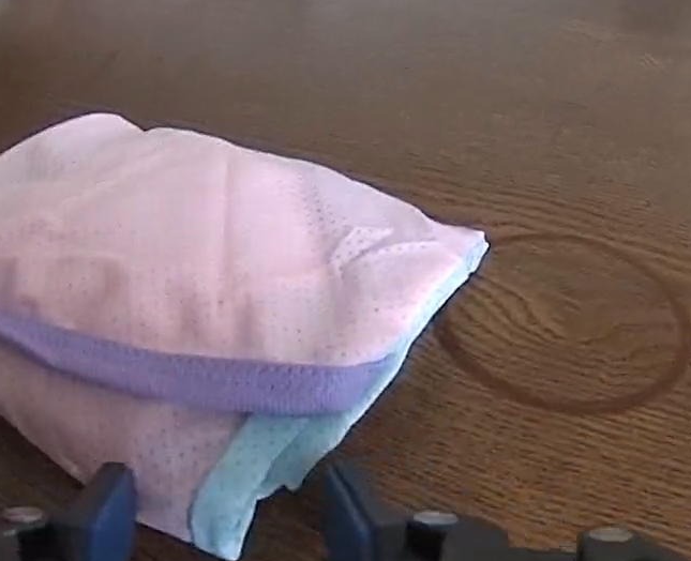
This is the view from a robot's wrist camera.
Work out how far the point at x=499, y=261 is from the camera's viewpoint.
Approximately 24.5 centimeters
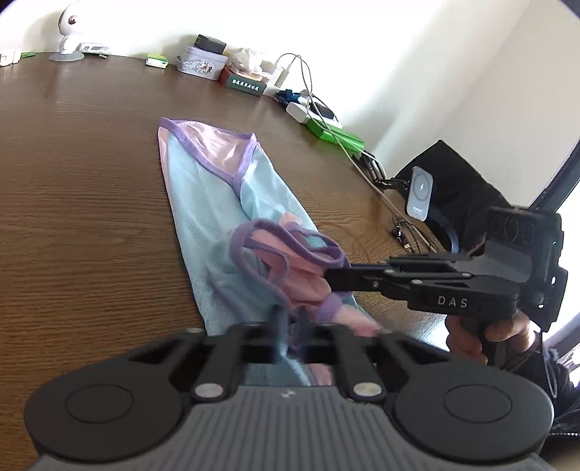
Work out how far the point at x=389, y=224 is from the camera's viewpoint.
Approximately 42.3 centimeters
